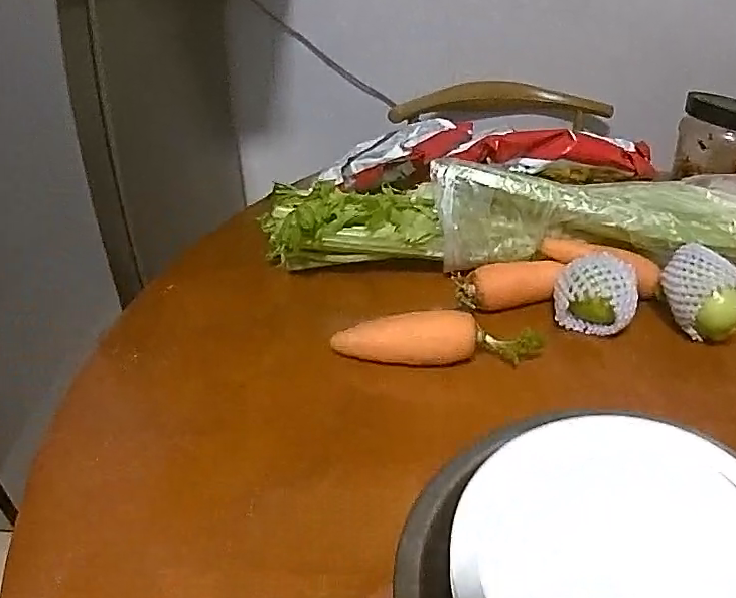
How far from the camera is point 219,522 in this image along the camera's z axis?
281 mm

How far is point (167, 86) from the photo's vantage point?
1.021m

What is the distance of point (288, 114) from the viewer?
138.4cm

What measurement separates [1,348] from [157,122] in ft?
1.474

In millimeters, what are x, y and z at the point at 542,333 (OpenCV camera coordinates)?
(115, 21, 401)

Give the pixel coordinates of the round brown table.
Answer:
(192, 468)

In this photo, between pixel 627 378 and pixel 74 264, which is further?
pixel 74 264

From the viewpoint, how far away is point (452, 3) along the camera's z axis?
1243 millimetres

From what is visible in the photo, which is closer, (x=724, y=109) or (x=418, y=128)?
(x=724, y=109)

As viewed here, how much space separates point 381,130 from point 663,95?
655mm

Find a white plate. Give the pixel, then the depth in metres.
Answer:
[622,558], 0.150 metres

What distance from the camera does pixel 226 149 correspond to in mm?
1343

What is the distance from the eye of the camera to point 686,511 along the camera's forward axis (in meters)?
0.159

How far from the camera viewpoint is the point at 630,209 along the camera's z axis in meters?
0.415

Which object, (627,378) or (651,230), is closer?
(627,378)

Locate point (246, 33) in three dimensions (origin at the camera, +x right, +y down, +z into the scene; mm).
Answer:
(-283, -604, 1281)

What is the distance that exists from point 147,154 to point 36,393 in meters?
0.437

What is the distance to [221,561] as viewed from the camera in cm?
26.2

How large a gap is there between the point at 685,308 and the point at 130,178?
0.800 metres
